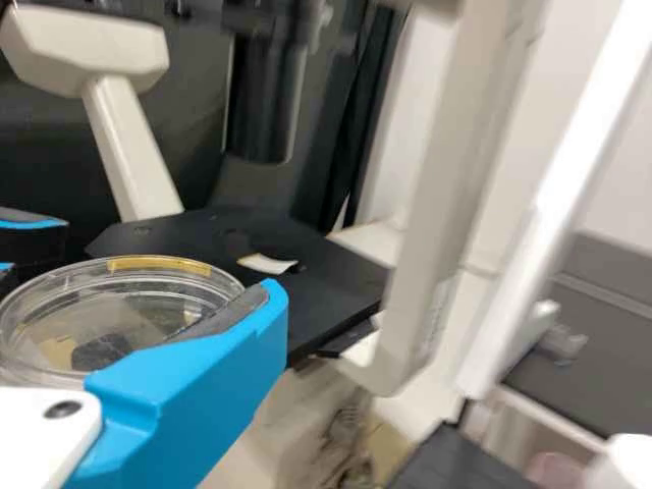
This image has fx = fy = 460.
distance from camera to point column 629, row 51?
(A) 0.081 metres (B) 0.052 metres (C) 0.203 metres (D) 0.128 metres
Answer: C
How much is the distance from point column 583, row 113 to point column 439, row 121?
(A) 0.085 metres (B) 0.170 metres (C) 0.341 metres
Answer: A
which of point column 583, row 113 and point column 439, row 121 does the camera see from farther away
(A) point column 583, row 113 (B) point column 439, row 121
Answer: A
